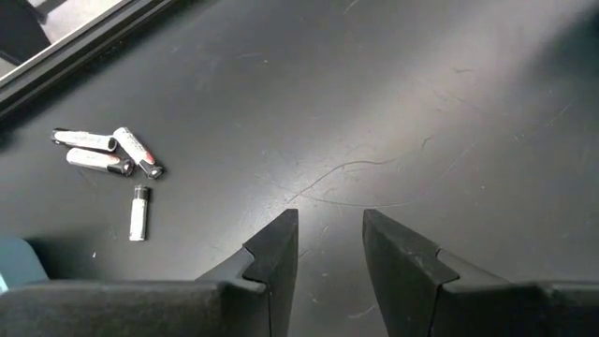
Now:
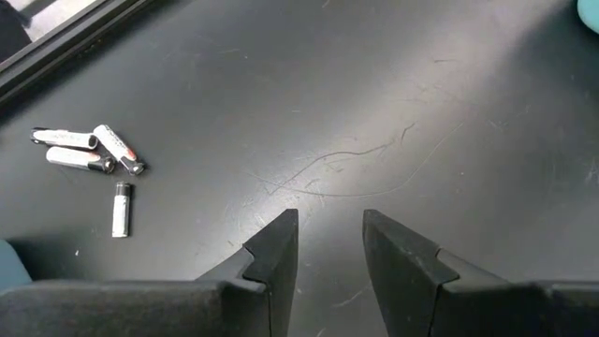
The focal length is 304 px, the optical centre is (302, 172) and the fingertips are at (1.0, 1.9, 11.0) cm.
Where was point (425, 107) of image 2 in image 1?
[446, 118]
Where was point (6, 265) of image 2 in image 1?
[22, 264]
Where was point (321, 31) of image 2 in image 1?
[341, 35]
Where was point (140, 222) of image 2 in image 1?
[157, 226]
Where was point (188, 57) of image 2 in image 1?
[207, 60]
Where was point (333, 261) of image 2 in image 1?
[349, 272]
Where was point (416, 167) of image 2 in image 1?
[436, 179]
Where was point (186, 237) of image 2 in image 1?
[203, 242]
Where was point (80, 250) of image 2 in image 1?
[98, 252]
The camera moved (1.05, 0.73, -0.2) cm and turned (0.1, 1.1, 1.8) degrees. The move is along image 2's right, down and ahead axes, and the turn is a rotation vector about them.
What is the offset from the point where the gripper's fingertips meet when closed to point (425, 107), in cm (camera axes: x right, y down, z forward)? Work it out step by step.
In image 1: (446, 118)
Lens distortion: small
With the camera's turn undone = (446, 118) rotated by (-0.1, -1.1, -1.8) degrees = (437, 115)
Parallax in x = 437 - 425 = 12 px
Pixels from centre = 437 - 302 = 135 px
Depth = (focal length × move right - pixels from centre × move ahead) / parallax = (304 × 1.05 - 135 × (-0.2)) / 12 = (319.2 - (-27)) / 12 = 346.2 / 12 = 28.8 cm
Right of the camera = (x - centre x) × depth / focal length = (425 - 302) × 28.8 / 304 = 11.7 cm
Down from the camera = (y - centre y) × depth / focal length = (107 - 172) × 28.8 / 304 = -6.2 cm
From the fingertips = (right, down, depth) - fingertips = (11.7, -6.2, 28.8) - (1.0, 1.9, 11.0) = (10.7, -8.1, 17.8) cm
If I closed now, would that point be between the fingertips? no
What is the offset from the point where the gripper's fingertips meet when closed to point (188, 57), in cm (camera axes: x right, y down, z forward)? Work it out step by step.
In image 1: (207, 60)
Lens distortion: small
With the camera's turn undone = (207, 60) rotated by (-0.1, -1.1, -1.8) degrees = (197, 63)
Parallax in x = 197 - 188 = 9 px, too small to triangulate
Depth by eye ≈ 29.9 cm
Right of the camera = (x - centre x) × depth / focal length = (188 - 302) × 29.9 / 304 = -11.2 cm
Down from the camera = (y - centre y) × depth / focal length = (57 - 172) × 29.9 / 304 = -11.3 cm
From the fingertips = (right, down, depth) - fingertips = (-11.2, -11.3, 29.9) - (1.0, 1.9, 11.0) = (-12.2, -13.2, 18.9) cm
If I closed now, would that point be between the fingertips? no
